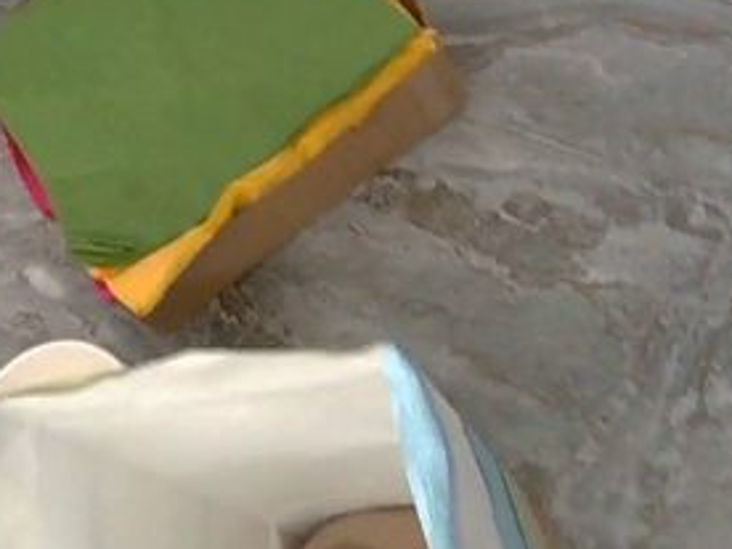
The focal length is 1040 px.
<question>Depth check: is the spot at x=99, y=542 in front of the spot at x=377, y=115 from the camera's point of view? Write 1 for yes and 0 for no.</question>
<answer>1</answer>
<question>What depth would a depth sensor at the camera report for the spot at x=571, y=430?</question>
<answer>About 47.4 centimetres.</answer>
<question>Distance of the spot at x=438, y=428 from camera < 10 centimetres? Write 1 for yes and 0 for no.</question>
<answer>0</answer>
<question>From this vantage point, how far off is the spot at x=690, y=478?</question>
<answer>About 45.5 centimetres.</answer>
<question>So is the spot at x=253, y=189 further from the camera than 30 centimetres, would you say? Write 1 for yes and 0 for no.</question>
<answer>1</answer>
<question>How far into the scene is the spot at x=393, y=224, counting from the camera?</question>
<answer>About 53.4 centimetres.</answer>
